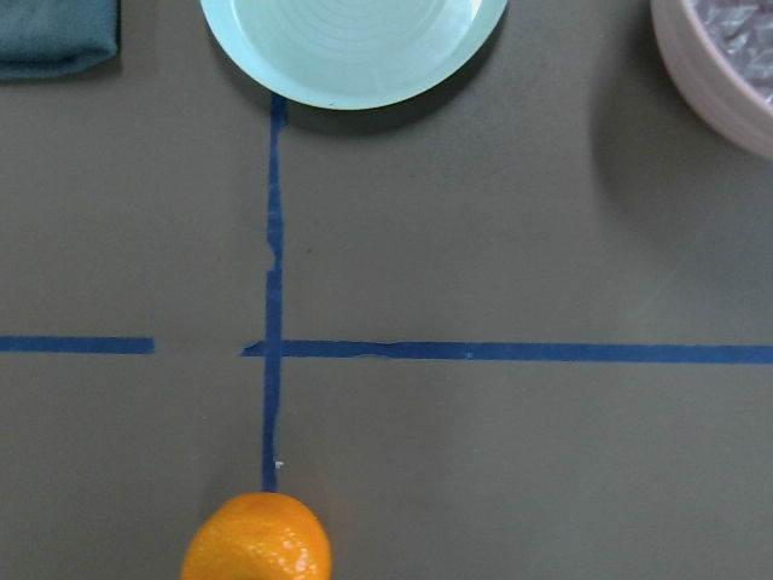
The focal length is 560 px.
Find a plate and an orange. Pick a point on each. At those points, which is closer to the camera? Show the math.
Plate: pixel (323, 53), depth ≈ 33.0 cm
Orange: pixel (263, 537), depth ≈ 27.2 cm
Comparison: 27.2 < 33.0
Answer: orange
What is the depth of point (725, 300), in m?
0.31
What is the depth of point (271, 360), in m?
0.33
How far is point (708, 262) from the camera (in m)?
0.31
